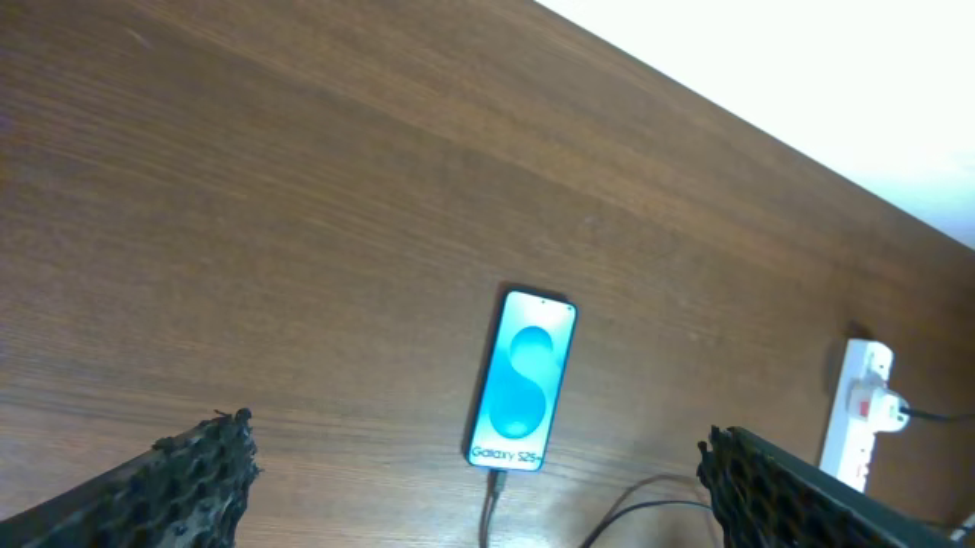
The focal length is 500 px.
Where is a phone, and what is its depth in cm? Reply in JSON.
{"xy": [537, 321], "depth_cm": 44.6}
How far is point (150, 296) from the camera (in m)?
0.338
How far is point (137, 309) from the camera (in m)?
0.335
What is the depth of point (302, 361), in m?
0.378
